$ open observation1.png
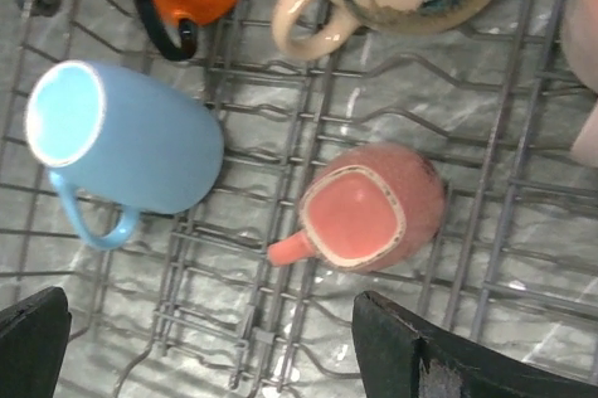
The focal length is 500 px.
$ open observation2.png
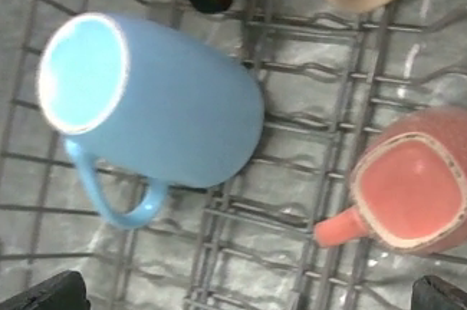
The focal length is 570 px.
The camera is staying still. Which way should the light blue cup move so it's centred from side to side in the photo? right
